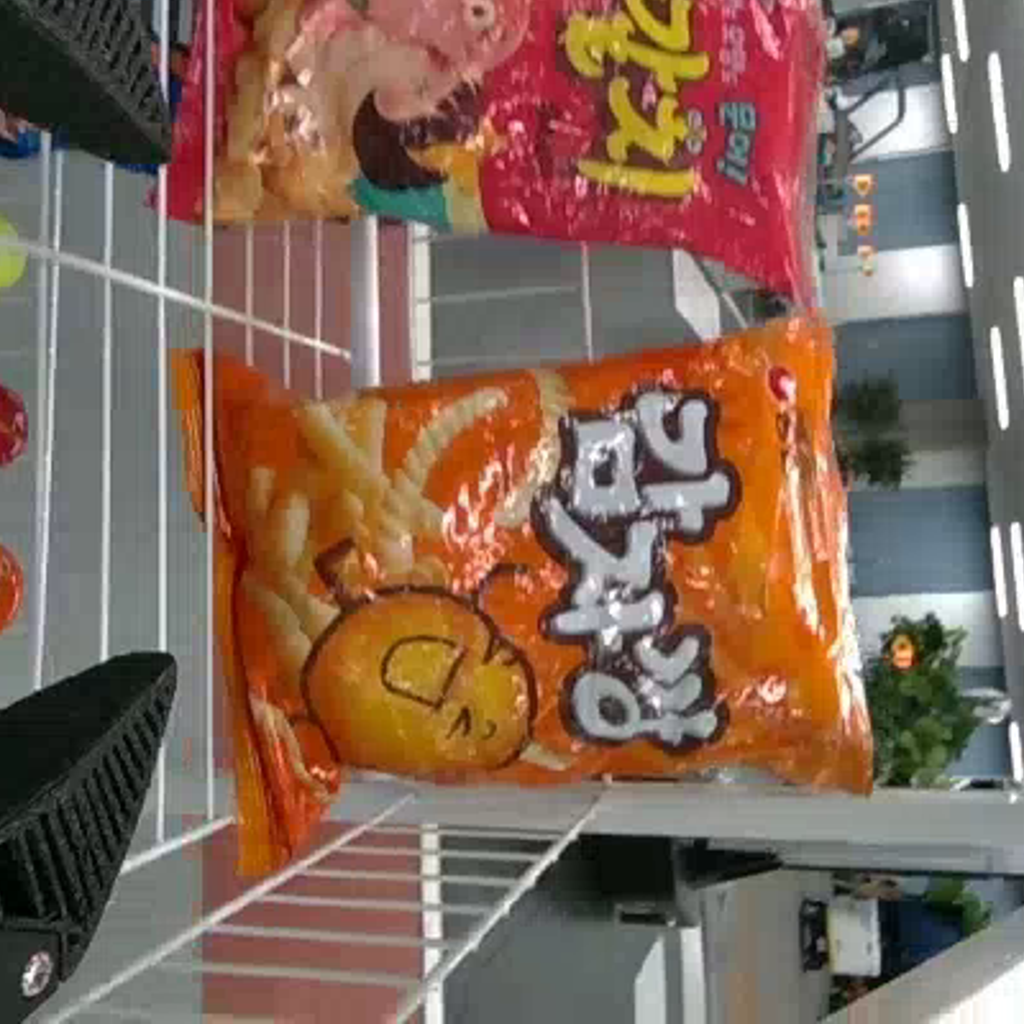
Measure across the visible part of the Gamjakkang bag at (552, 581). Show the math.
True span ≈ 20.9 cm
Edges: (227, 614), (843, 552)
Span in pixels = sqrt((843 - 227)^2 + (614 - 552)^2) = 619 px
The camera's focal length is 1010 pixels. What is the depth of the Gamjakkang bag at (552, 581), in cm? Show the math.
Distance from the camera = focal length * true span / span in pixels = 1010 * 20.9 / 619 = 34.1 cm
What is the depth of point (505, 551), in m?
0.320
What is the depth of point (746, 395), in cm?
34.6
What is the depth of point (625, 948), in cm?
375.5
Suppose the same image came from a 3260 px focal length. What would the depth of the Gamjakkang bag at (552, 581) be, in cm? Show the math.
Distance from the camera = focal length * true span / span in pixels = 3260 * 20.9 / 619 = 110.1 cm
